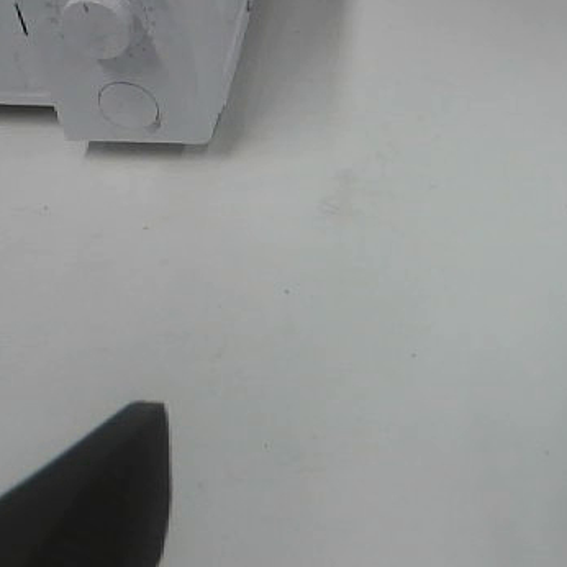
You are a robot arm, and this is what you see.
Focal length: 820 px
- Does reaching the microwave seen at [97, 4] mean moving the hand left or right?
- left
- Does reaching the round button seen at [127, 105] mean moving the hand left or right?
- left
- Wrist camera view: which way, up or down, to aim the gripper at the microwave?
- up
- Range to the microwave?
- 44.0 cm
